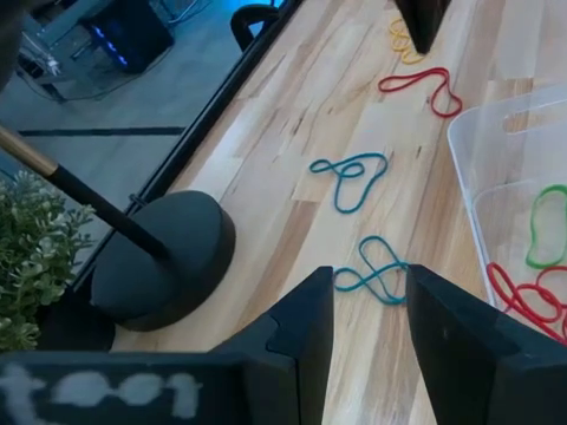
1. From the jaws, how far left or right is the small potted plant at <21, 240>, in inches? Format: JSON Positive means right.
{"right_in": -9.1}
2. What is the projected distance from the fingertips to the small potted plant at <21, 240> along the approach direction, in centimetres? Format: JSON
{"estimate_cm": 14.6}
